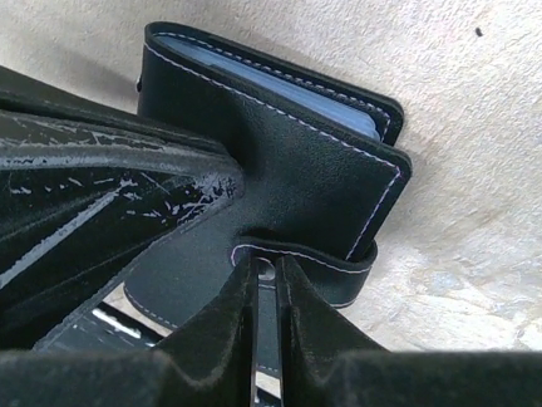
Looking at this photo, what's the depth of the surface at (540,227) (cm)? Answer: The surface at (540,227) lies at roughly 13.3 centimeters from the camera.
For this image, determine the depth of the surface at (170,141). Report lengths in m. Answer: The depth of the surface at (170,141) is 0.122 meters.
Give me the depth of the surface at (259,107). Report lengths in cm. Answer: From the lens, the surface at (259,107) is about 12.9 centimeters away.
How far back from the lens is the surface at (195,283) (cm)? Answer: Seen from the camera, the surface at (195,283) lies at a depth of 17.3 centimeters.
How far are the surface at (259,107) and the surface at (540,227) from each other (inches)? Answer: The segment joining the surface at (259,107) and the surface at (540,227) has a length of 3.3 inches.
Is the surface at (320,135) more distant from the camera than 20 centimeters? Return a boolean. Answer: false
